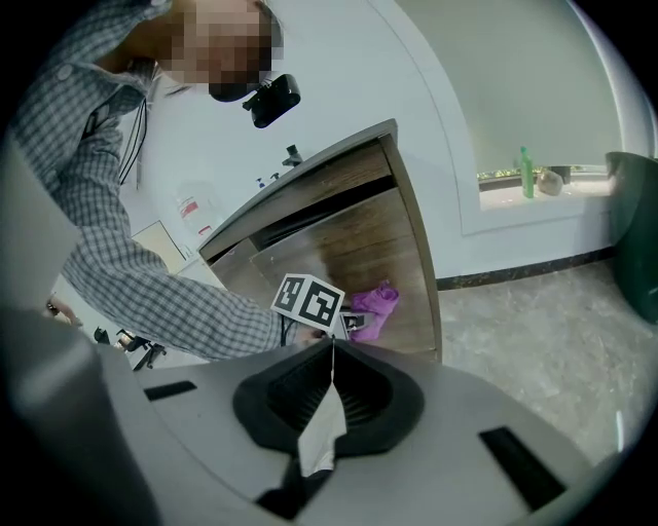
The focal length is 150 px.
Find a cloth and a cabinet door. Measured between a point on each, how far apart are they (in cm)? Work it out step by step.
Cloth: at (373, 305), depth ≈ 29.4 cm
Cabinet door: at (360, 241), depth ≈ 27.5 cm
Offset across the image ≈ 12.7 cm
Depth offset = 29.4 - 27.5 = 1.9 cm
Total distance = sqrt(offset across the image^2 + depth offset^2) = sqrt(12.7^2 + 1.9^2) = 12.8 cm
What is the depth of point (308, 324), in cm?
19.6
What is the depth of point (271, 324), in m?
0.20
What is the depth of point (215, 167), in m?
0.86
